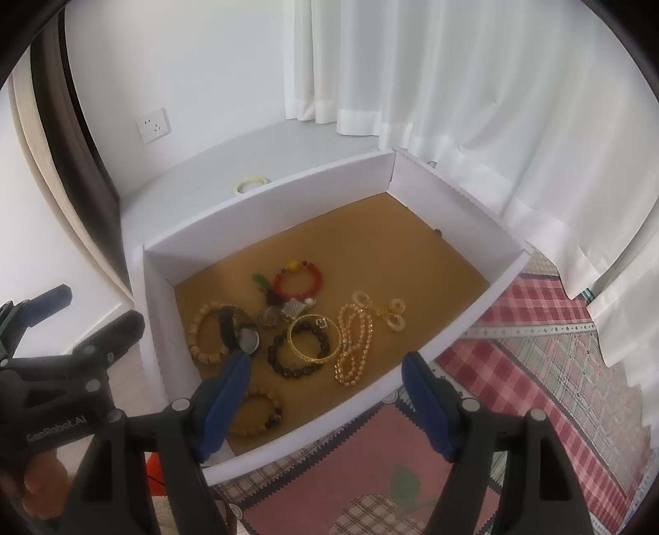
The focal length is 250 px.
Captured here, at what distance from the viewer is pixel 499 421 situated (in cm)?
6.4

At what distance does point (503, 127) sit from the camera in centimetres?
33.7

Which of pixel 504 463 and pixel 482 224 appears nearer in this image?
pixel 504 463

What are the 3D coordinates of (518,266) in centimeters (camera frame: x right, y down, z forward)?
(25.0, -2.3, 25.7)

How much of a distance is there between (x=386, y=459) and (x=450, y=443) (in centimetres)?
22.3

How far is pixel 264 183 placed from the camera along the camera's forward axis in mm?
524

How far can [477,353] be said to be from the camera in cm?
29.7

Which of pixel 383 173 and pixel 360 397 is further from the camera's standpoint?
pixel 383 173

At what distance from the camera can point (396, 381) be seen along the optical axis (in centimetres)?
18.9

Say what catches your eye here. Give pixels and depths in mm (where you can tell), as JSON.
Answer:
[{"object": "gold bangle", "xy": [314, 338]}, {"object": "amber necklace", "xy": [353, 346]}, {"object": "white box", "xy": [264, 214], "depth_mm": 373}]

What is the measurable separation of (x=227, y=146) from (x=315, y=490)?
859 millimetres

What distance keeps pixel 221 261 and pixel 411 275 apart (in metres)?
0.299

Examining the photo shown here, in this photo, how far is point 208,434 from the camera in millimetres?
66

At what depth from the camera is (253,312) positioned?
0.334 meters

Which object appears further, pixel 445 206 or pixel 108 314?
pixel 108 314

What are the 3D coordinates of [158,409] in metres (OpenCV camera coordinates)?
(-0.146, 0.110, 0.165)

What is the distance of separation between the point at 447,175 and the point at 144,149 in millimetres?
832

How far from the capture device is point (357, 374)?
0.936 ft
